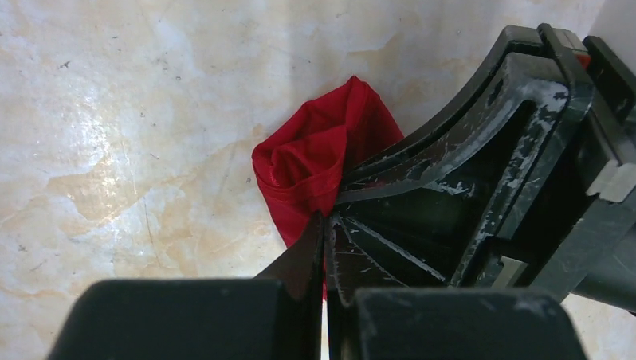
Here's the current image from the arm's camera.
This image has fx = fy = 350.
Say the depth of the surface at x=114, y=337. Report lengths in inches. 1.2 inches
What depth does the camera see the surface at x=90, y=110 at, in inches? 6.0 inches
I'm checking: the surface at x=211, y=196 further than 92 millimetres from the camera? yes
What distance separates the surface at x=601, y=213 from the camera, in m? 0.076 metres
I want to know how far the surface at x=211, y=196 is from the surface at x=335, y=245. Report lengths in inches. 3.6 inches
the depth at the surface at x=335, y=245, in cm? 10.3 centimetres
